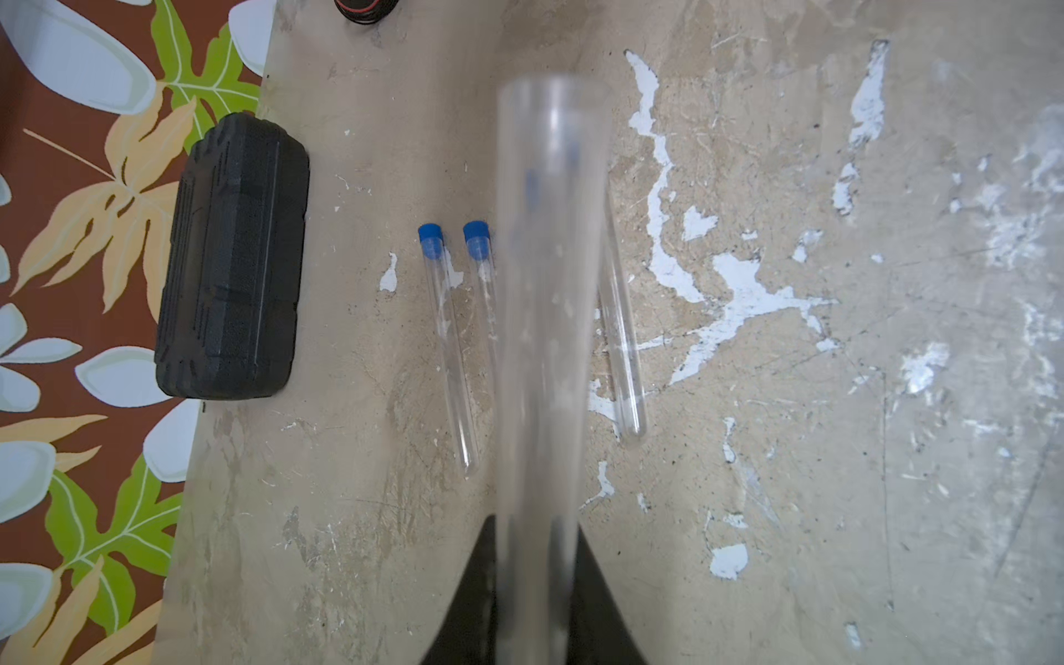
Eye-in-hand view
[request] Looking at the black case at pixel (230, 292), how wide is it? Answer in a sentence.
[reply] The span of the black case at pixel (230, 292) from edge to edge is 5.3 inches.
[request] How far does the black case at pixel (230, 292) extend at its longest? Answer in a sentence.
[reply] Along its longest axis, the black case at pixel (230, 292) measures 9.5 inches.
[request] depth of the black case at pixel (230, 292)
Answer in a sentence.
[reply] Relative to the camera, the black case at pixel (230, 292) sits at a depth of 12.4 inches.
